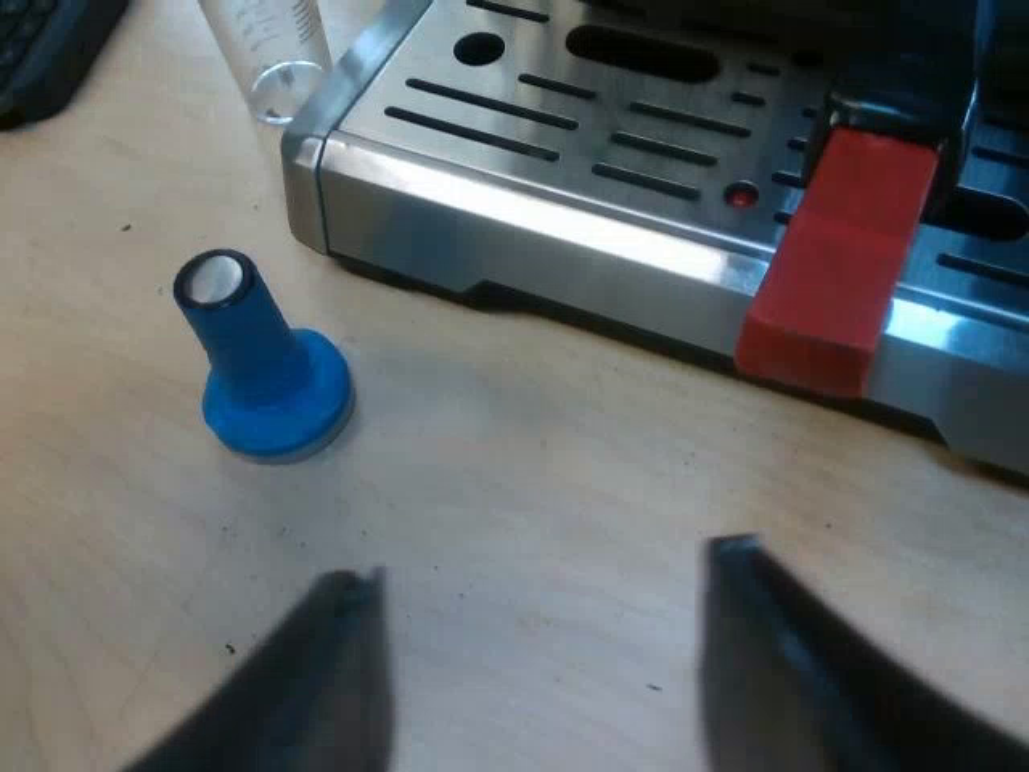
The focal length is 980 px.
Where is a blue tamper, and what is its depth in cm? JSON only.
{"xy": [264, 361], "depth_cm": 31.2}
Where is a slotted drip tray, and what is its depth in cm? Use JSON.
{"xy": [531, 151], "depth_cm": 33.2}
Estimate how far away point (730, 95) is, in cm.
33.5
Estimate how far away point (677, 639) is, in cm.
29.5
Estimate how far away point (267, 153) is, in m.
0.42
